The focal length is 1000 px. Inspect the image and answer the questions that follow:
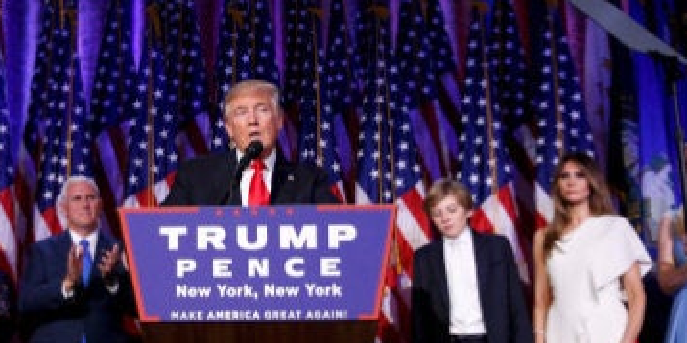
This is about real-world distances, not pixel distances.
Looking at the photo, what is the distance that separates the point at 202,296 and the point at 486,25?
3.93m

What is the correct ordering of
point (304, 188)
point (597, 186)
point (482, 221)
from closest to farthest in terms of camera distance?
1. point (304, 188)
2. point (597, 186)
3. point (482, 221)

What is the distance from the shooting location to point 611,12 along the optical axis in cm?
269

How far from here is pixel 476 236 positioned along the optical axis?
163 inches

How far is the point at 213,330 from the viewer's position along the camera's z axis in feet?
6.77

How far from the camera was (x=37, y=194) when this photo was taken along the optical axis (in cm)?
515

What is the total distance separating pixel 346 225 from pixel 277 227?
15 centimetres

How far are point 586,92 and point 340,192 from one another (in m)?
1.49

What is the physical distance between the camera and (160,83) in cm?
539

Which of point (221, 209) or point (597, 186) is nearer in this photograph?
point (221, 209)

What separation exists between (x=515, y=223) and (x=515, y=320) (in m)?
1.34

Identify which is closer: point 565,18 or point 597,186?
point 597,186

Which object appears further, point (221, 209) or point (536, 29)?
point (536, 29)

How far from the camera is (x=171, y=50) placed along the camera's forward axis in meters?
5.50

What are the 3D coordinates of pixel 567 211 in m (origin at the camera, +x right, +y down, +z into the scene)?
(0.89, 0.16, 4.12)

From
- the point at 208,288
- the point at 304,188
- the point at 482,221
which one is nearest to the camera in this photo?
the point at 208,288

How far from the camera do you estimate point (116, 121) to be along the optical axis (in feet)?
17.6

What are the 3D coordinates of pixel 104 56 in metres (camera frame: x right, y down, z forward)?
(-1.32, -0.64, 5.44)

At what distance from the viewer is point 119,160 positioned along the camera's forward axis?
5.31 meters

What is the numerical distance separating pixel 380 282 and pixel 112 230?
3.39 metres

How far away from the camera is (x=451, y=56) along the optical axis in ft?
18.4

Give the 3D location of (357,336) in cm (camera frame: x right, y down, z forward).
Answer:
(3, 35, 210)

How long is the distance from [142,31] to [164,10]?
169 mm
